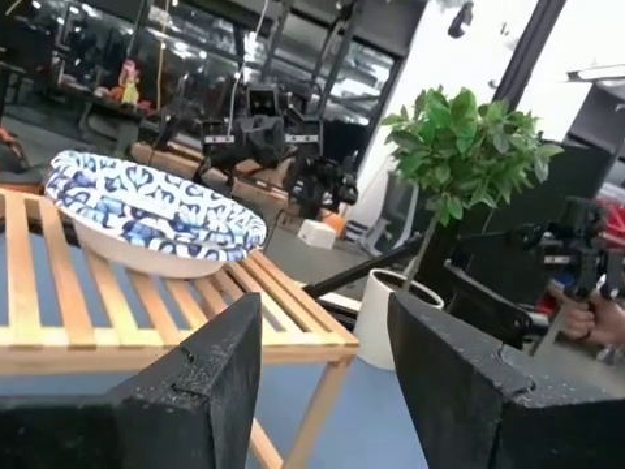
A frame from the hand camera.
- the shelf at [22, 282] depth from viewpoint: 265 millimeters
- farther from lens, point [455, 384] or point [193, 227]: point [193, 227]
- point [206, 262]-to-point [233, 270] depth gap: 100 millimeters
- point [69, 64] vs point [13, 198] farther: point [69, 64]
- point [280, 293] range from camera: 427 millimeters
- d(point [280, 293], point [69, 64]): 4046 millimeters
